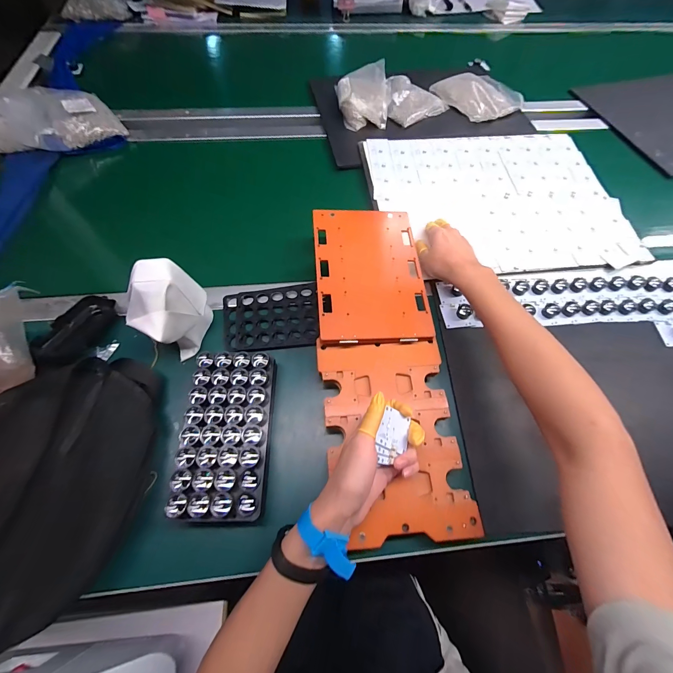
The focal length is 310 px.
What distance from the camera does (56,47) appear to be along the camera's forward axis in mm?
831

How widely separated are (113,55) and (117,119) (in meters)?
0.392

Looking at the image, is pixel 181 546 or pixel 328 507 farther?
pixel 181 546

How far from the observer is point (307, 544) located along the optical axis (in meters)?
0.286

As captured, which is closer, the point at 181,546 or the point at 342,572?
the point at 342,572

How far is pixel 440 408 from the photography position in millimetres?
393

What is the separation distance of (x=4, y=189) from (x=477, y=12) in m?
1.395

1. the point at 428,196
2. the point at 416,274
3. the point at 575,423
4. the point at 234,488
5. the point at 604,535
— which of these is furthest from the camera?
the point at 428,196

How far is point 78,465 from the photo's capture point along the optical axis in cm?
35.3

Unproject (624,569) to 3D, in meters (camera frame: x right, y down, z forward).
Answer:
(0.205, 0.166, 0.219)

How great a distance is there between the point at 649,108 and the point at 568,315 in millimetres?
738

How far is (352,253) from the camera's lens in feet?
1.546

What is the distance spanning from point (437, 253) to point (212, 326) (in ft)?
1.166

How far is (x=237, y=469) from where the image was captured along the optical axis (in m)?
0.343

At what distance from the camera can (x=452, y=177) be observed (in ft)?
2.056

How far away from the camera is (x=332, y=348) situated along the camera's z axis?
1.394ft

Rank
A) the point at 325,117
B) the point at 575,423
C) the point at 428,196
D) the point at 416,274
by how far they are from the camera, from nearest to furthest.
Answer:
the point at 575,423 → the point at 416,274 → the point at 428,196 → the point at 325,117

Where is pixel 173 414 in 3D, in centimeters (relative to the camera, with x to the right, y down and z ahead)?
(-21.8, 10.5, 41.1)

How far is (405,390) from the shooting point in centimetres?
40.5

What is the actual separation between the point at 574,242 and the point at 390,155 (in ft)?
1.291

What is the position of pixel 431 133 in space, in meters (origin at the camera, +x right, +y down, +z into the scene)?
(0.214, -0.456, 0.689)

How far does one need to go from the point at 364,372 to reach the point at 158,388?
0.284m

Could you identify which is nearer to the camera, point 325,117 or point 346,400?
point 346,400
